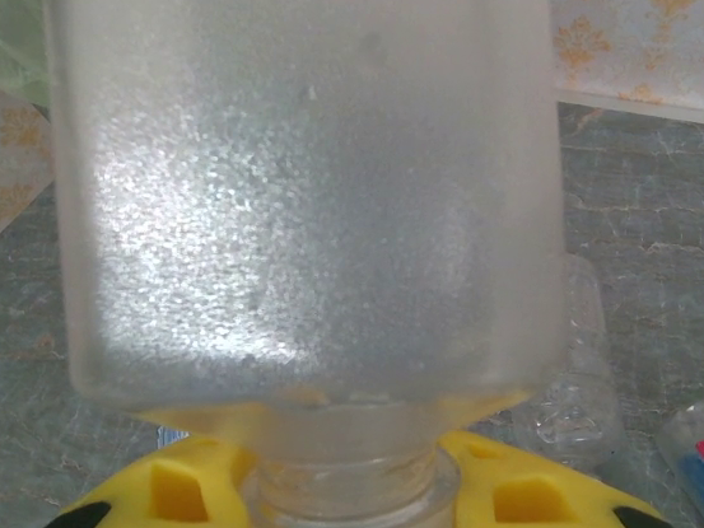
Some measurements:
The distance between the lens and the spot at (618,421) is 277 mm.
The picture puts the spot at (656,417) at a depth of 317 mm.
The distance between the camera and the spot at (111,465) comes out to 375 mm.
The distance from the camera to the spot at (292,190) is 63 mm.
From where the picture was taken, the spot at (522,493) is about 70 mm away.
The spot at (172,319) appears at a camera distance of 63 mm.
The depth at the spot at (475,295) is 68 mm.
